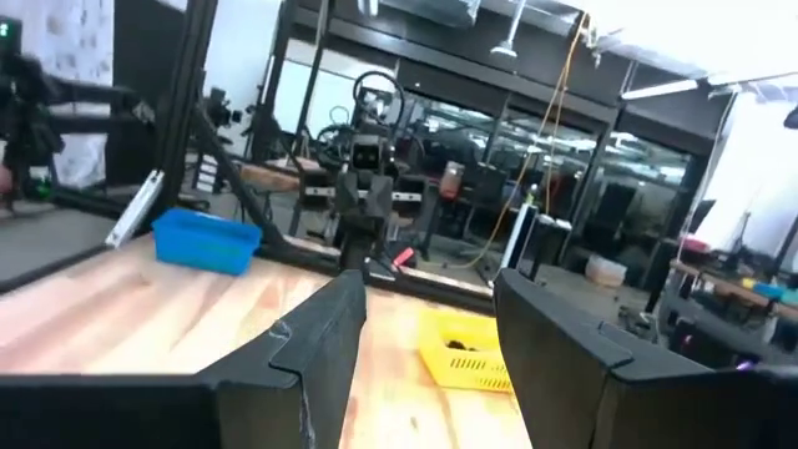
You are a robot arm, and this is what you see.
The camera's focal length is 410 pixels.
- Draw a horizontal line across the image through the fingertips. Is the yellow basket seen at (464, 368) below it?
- Yes.
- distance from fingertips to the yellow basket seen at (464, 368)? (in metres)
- 0.422 metres.
